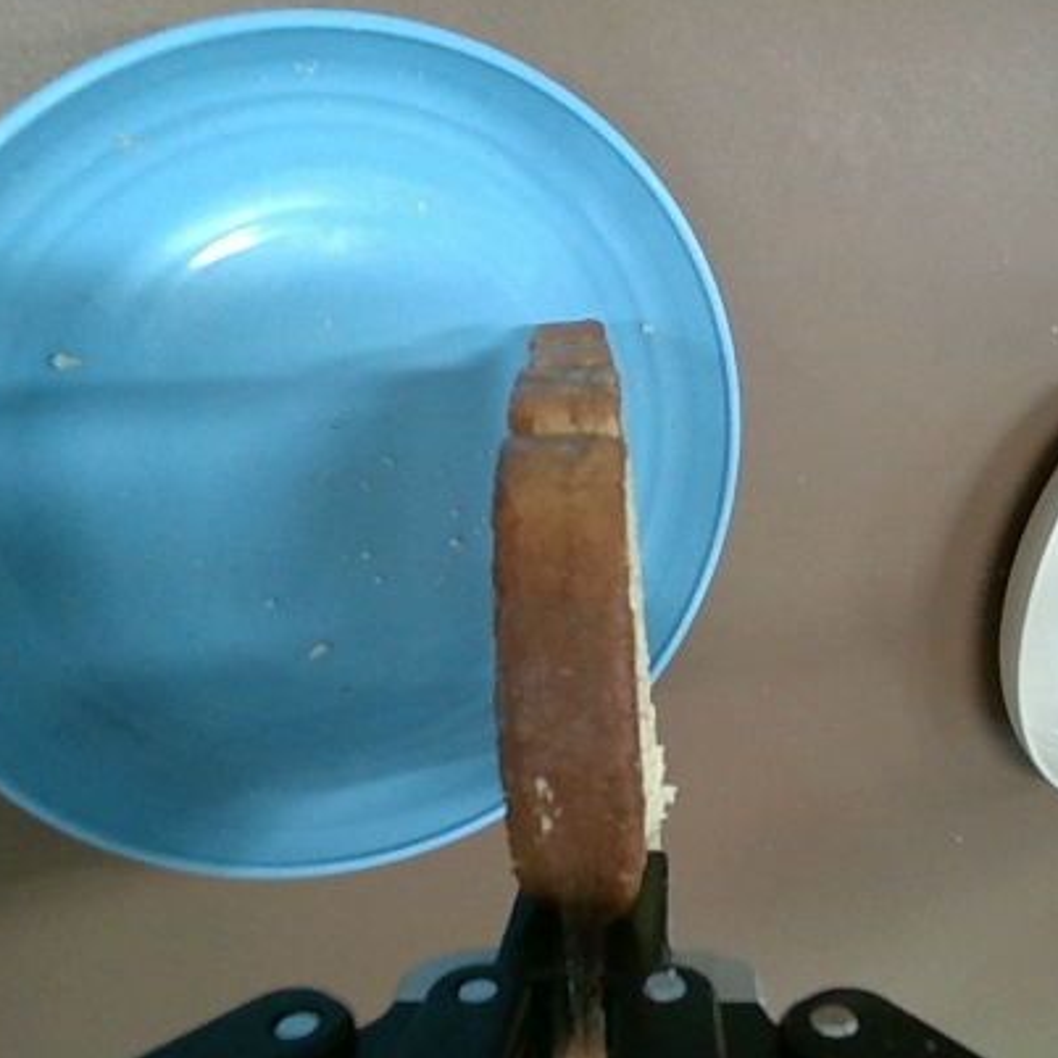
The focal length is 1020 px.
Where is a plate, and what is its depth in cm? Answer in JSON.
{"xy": [125, 488], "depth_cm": 22.2}
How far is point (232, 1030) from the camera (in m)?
0.109
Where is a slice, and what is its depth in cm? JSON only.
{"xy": [575, 672], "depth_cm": 12.6}
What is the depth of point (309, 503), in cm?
24.6
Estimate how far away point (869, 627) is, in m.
0.379
